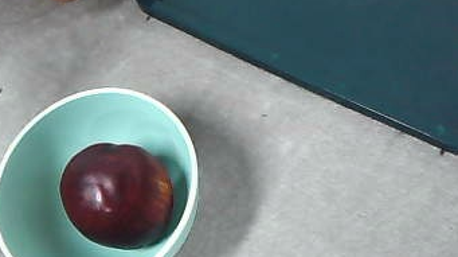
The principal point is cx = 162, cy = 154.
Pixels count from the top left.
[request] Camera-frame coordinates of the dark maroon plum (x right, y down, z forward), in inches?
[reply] [-0.9, 0.8, 12.7]
